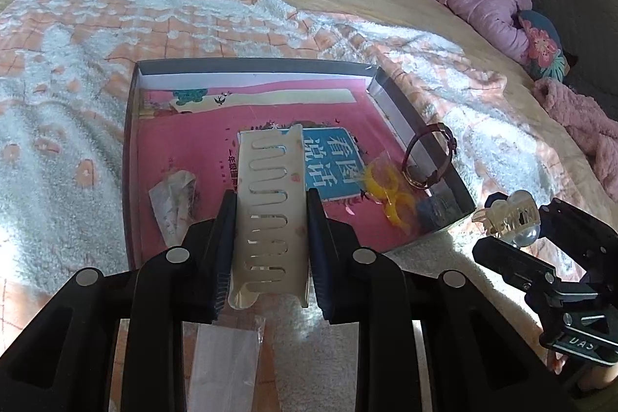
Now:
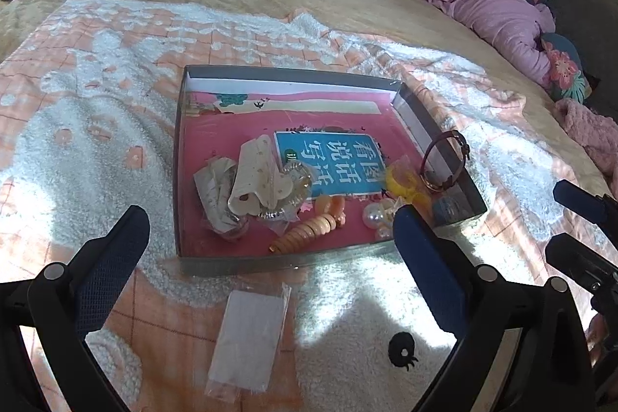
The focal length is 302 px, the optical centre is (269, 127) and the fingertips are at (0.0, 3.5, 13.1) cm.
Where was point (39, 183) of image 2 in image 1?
out of view
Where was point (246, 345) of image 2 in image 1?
[222, 382]
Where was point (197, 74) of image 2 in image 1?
[150, 70]
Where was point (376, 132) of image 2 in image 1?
[352, 124]
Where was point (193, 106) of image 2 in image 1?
[147, 106]
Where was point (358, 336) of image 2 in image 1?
[342, 359]
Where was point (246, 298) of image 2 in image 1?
[216, 333]
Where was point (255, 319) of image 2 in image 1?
[229, 354]
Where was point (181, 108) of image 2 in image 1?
[132, 111]
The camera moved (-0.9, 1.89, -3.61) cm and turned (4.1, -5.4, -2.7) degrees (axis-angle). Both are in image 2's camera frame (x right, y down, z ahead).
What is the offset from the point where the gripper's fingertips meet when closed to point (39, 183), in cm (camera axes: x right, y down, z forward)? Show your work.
In image 1: out of view, so can't triangulate
Estimated depth ≈ 21.5 cm
Right of the camera ≈ -21.2 cm
Down from the camera ≈ 5.2 cm
Offset = (right, down, depth) - fingertips = (-21.2, 5.2, 21.5) - (0.0, 3.5, 13.1) = (-21.2, 1.7, 8.4) cm
If I closed now, would that point be between the fingertips? no
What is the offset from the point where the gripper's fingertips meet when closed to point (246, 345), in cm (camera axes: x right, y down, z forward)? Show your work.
In image 1: (222, 382)
Lens distortion: too large to triangulate
Estimated depth ≈ 15.5 cm
Right of the camera ≈ -1.5 cm
Down from the camera ≈ 14.0 cm
Offset = (right, down, depth) - fingertips = (-1.5, 14.0, 15.5) - (0.0, 3.5, 13.1) = (-1.5, 10.5, 2.4) cm
If I closed now, would that point be between the fingertips? no
